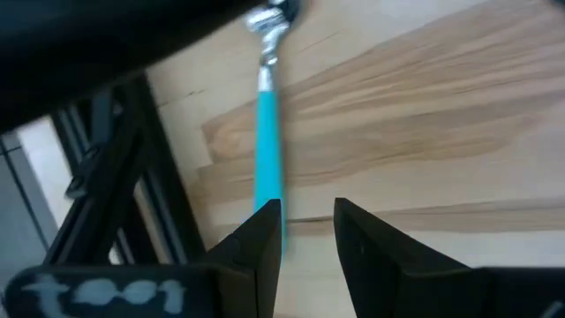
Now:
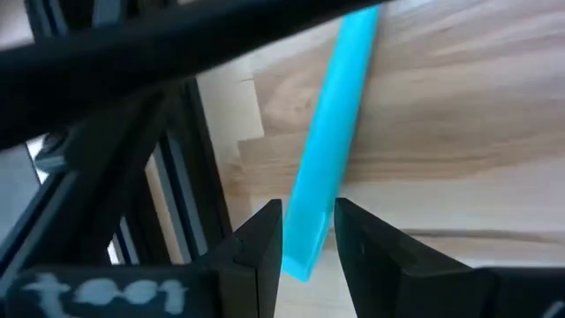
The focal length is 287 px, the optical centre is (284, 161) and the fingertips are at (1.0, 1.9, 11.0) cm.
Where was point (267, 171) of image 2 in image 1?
[218, 187]
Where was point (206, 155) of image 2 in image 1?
[174, 180]
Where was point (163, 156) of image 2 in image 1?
[145, 183]
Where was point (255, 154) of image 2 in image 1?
[209, 176]
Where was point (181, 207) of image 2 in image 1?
[160, 217]
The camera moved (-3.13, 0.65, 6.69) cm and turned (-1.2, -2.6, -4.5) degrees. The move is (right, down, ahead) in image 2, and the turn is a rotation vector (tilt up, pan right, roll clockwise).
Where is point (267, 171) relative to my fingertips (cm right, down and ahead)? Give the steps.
Match in image 1: (218, 187)
Lens distortion: small
Corrected for the turn = (218, 187) rotated by (1.2, 2.6, 4.5) degrees = (230, 176)
Parallax in x = 230 − 267 = -37 px
Pixels from centre = 230 − 284 = -54 px
Depth = (focal length × move right − pixels from centre × move ahead) ÷ parallax = (287 × (-3.13) − (-54) × 6.69) ÷ (-37) = (-898.31 − (-361.26)) ÷ (-37) = -537.05 ÷ (-37) = 14.5 cm
Right of the camera = (x − centre x) × depth ÷ focal length = (267 − 284) × 14.5 ÷ 287 = -0.9 cm
Down from the camera = (y − centre y) × depth ÷ focal length = (171 − 161) × 14.5 ÷ 287 = 0.5 cm
From the fingertips = (right, down, depth) − fingertips = (-0.9, 0.5, 14.5) − (1.0, 1.9, 11.0) = (-1.9, -1.4, 3.5) cm
Between the fingers? no
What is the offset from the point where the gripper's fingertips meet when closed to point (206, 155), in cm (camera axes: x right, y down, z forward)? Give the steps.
Match in image 1: (174, 180)
Lens distortion: small
Corrected for the turn = (174, 180) rotated by (1.2, 2.6, 4.5) degrees = (188, 166)
Parallax in x = 188 − 206 = -18 px
Pixels from centre = 188 − 284 = -96 px
Depth = (focal length × move right − pixels from centre × move ahead) ÷ parallax = (287 × (-3.13) − (-96) × 6.69) ÷ (-18) = (-898.31 − (-642.24)) ÷ (-18) = -256.07 ÷ (-18) = 14.2 cm
Right of the camera = (x − centre x) × depth ÷ focal length = (206 − 284) × 14.2 ÷ 287 = -3.9 cm
Down from the camera = (y − centre y) × depth ÷ focal length = (155 − 161) × 14.2 ÷ 287 = -0.3 cm
From the fingertips = (right, down, depth) − fingertips = (-3.9, -0.3, 14.2) − (1.0, 1.9, 11.0) = (-4.9, -2.2, 3.2) cm
Between the fingers? no
